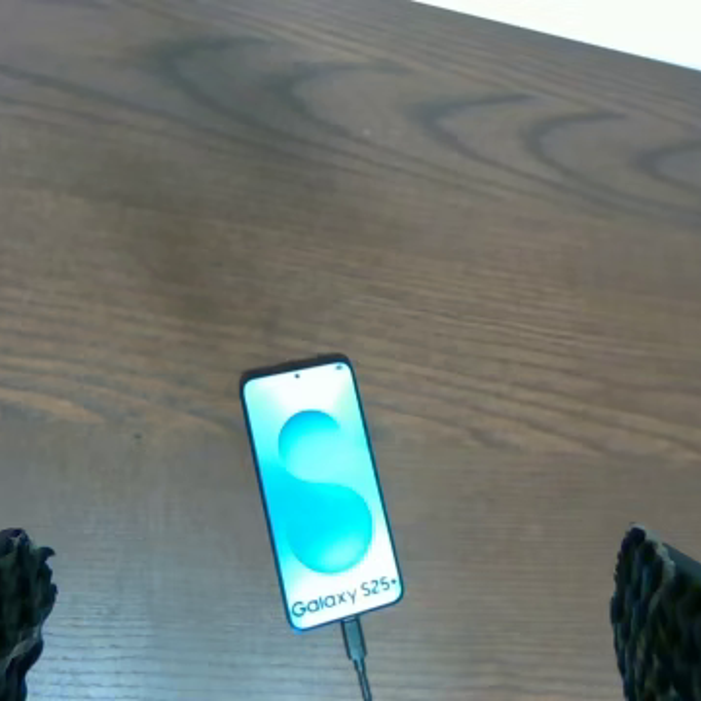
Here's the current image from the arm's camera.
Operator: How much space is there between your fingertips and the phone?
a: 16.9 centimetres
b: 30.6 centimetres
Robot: b
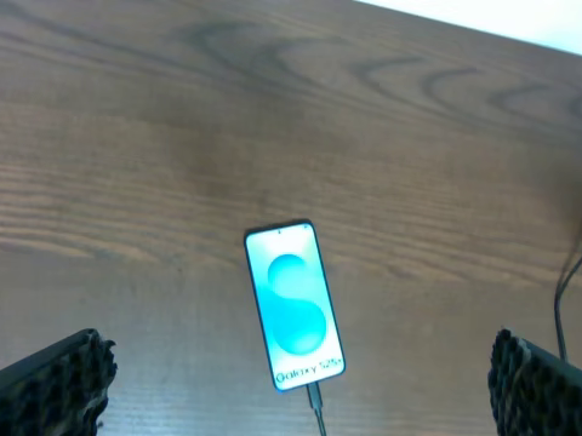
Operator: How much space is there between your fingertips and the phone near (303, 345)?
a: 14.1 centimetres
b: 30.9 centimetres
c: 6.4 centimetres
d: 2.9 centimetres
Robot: b
